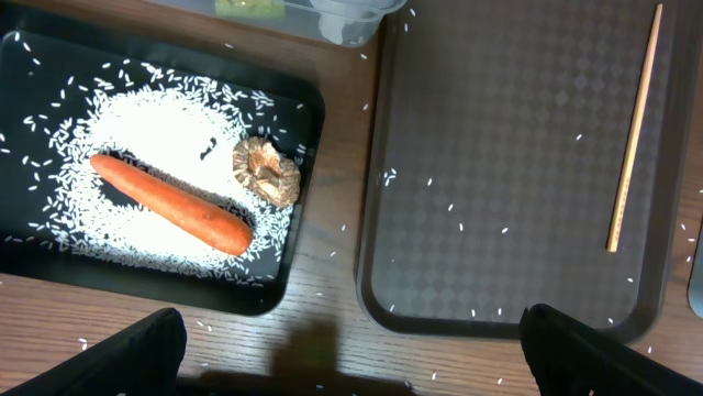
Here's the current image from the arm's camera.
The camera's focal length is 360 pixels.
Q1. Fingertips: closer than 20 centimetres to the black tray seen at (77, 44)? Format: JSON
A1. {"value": false}

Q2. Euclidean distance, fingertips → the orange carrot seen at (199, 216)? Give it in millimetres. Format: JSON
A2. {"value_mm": 217}

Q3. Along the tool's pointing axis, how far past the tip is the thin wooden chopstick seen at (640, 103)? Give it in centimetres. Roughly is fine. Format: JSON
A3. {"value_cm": 28}

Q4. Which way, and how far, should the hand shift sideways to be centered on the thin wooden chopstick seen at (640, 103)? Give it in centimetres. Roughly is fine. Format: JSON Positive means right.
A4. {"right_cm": 28}

